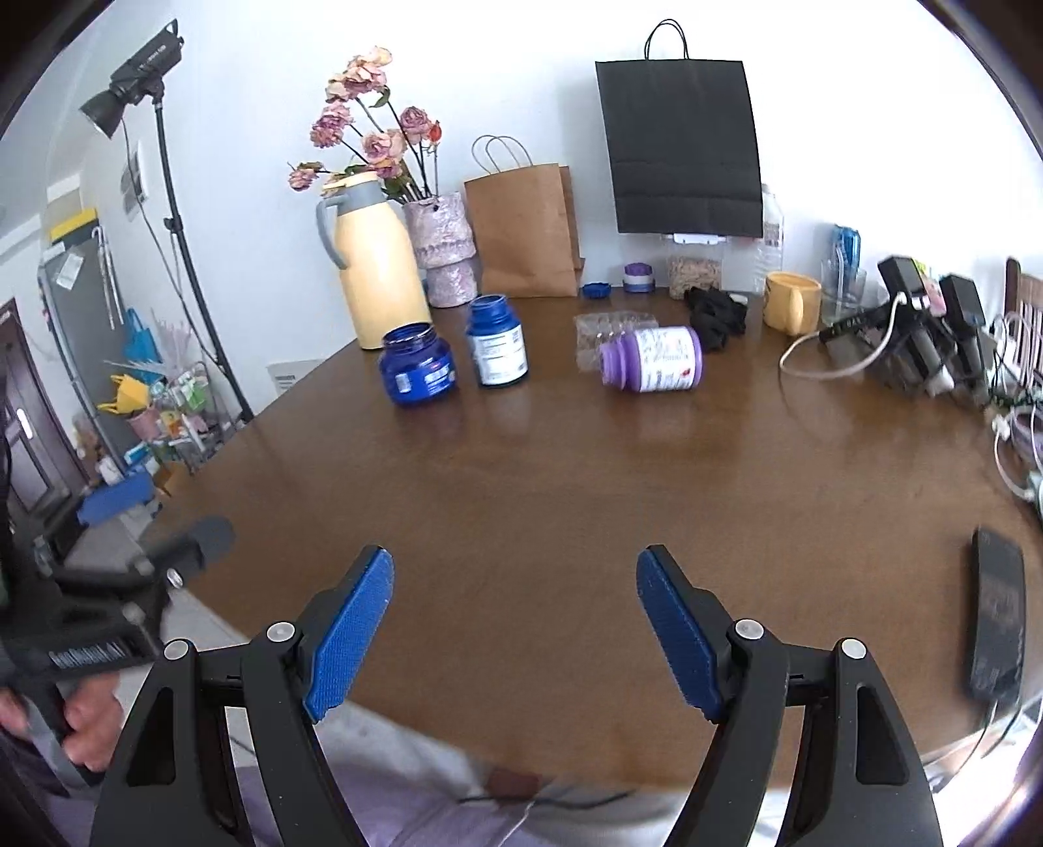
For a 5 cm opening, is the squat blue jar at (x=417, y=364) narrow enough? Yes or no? no
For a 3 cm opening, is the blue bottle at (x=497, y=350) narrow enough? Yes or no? no
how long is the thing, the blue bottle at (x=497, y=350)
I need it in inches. 4 in
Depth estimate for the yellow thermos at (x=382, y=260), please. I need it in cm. 58 cm
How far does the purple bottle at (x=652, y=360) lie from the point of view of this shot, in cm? 36 cm
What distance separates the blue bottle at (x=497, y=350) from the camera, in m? 0.43 m
